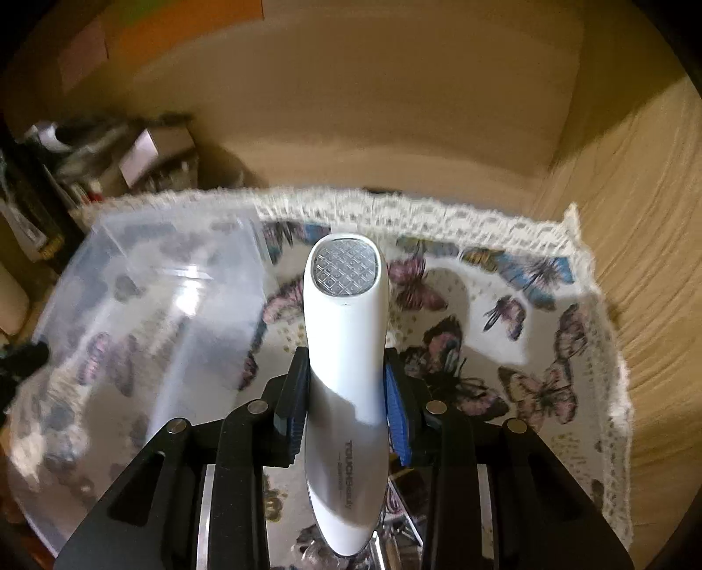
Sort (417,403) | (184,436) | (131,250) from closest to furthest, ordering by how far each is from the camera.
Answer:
(184,436)
(417,403)
(131,250)

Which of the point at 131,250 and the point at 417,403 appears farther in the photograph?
the point at 131,250

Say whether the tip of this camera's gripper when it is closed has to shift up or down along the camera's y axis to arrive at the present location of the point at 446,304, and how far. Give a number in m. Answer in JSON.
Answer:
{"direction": "up", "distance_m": 0.026}

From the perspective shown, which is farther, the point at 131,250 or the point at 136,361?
the point at 131,250

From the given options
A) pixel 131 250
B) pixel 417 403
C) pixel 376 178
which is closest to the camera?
pixel 417 403

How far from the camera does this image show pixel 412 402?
8.0cm

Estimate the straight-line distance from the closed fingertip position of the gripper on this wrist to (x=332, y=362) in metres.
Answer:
0.034

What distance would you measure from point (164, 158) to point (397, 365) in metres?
0.313

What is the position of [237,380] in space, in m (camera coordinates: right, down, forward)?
(-0.069, 0.058, 0.160)

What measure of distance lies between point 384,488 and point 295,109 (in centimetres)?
31.4

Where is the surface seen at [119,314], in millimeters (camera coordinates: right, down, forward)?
(-208, 22, 186)

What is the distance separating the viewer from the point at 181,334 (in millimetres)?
177

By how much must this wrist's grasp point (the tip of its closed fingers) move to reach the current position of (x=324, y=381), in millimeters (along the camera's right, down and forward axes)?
(-8, -3, -33)

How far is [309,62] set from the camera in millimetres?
189

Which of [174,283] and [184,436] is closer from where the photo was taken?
[184,436]

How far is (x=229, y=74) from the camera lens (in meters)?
0.198

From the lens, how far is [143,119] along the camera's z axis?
0.231 m

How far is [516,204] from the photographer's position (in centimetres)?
27.0

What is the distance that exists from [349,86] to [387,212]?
0.444ft

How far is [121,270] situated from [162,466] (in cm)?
25.8

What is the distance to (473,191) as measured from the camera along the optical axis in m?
0.275

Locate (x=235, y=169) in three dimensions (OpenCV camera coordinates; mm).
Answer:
(-136, -154, 297)

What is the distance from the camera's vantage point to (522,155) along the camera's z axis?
221 millimetres

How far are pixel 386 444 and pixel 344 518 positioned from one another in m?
0.037

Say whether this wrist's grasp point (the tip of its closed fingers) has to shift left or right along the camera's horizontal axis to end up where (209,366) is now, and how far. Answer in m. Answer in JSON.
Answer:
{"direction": "left", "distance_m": 0.093}

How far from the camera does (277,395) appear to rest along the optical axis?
8.6cm

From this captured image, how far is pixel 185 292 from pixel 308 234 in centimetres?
11.8
